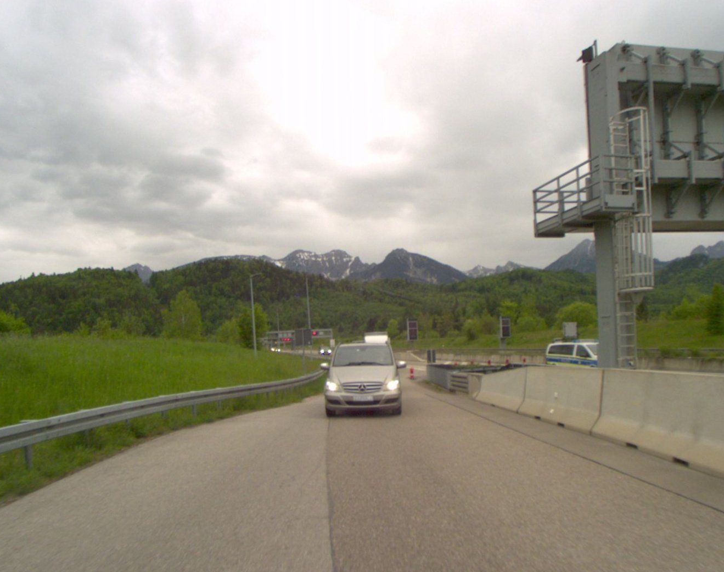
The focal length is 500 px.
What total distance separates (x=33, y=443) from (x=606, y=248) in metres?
13.0

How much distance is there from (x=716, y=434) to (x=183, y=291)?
68.9 meters

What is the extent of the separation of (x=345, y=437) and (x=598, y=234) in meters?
8.74

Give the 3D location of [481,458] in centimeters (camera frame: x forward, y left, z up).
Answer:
(741, -183, -267)

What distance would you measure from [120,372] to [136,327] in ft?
103

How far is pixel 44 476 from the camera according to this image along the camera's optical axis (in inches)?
253

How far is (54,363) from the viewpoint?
1375 centimetres

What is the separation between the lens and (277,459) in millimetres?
7639

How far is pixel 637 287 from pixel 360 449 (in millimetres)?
8084

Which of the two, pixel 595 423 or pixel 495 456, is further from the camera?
pixel 595 423

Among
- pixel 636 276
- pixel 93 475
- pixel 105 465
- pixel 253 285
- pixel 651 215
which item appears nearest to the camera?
pixel 93 475

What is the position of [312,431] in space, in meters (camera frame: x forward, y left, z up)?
(10.36, 1.07, -3.13)

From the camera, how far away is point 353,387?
11.5 metres

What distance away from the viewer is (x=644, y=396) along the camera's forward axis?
7.30 m

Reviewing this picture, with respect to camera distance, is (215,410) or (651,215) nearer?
(215,410)

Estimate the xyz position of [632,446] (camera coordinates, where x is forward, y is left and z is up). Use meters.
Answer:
(7.26, -4.05, -2.41)

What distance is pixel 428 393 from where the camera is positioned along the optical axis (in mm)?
19850

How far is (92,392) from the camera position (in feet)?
40.3

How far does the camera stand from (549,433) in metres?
9.61

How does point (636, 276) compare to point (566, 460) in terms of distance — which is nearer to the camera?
point (566, 460)

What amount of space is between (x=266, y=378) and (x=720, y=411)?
61.6ft

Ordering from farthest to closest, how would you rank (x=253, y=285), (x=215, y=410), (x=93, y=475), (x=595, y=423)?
(x=253, y=285) > (x=215, y=410) > (x=595, y=423) > (x=93, y=475)

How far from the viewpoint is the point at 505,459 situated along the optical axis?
728 cm
